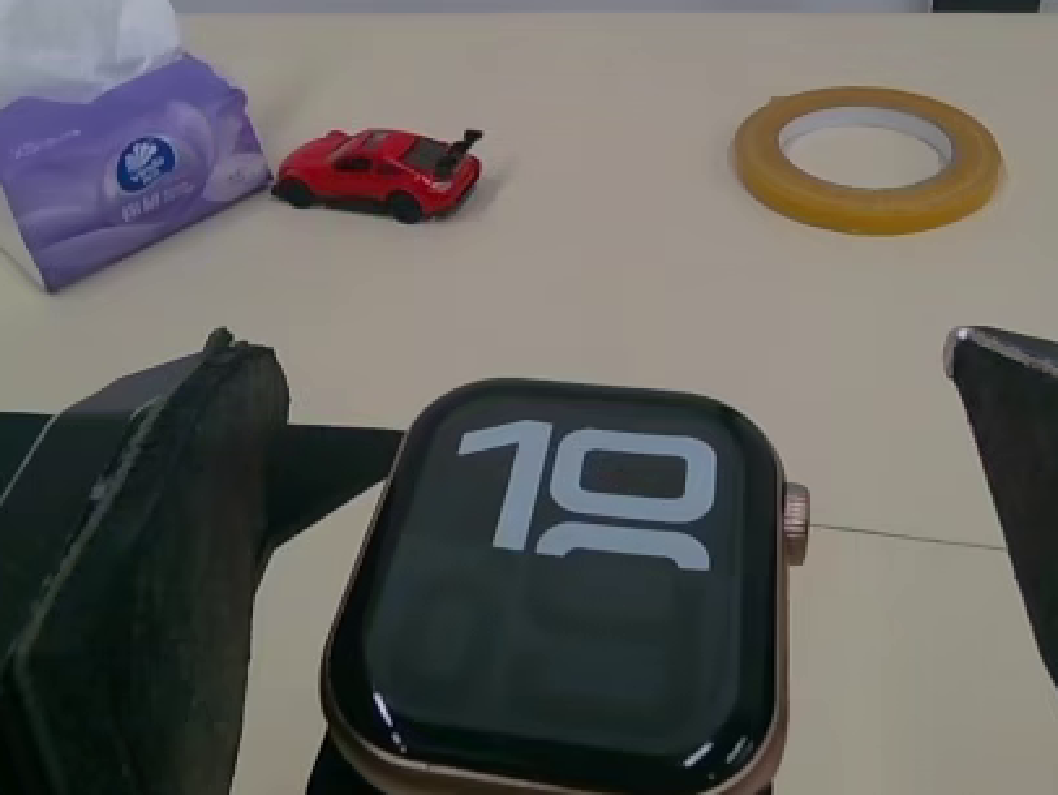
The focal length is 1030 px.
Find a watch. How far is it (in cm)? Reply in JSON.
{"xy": [558, 647], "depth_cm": 7.9}
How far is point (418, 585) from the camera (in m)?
0.084
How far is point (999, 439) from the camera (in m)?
0.095
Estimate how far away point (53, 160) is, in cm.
42.7
